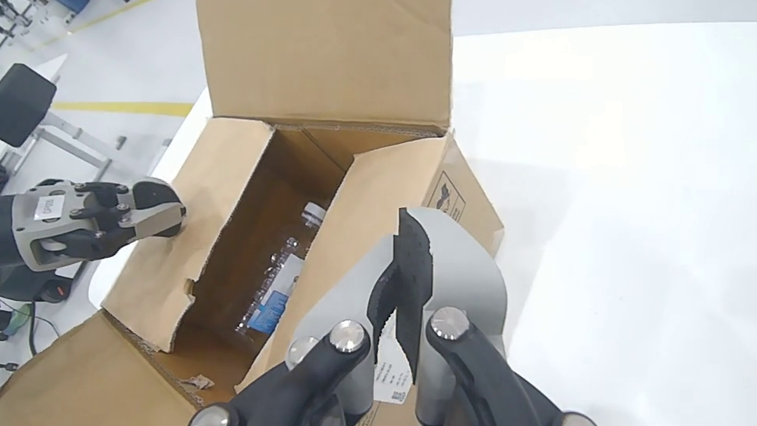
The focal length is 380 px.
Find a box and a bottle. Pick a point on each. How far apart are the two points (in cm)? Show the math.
Box: pixel (328, 55), depth ≈ 28.4 cm
Bottle: pixel (259, 321), depth ≈ 40.8 cm
Gap across the image ≈ 25.2 cm
Depth gap = 40.8 - 28.4 = 12.4 cm
Distance = √(gap across the image² + depth gap²) = √(25.2² + 12.4²) = 28.1 cm
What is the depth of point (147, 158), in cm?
223.3
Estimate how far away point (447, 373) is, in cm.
8.4
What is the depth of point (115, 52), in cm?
347.1
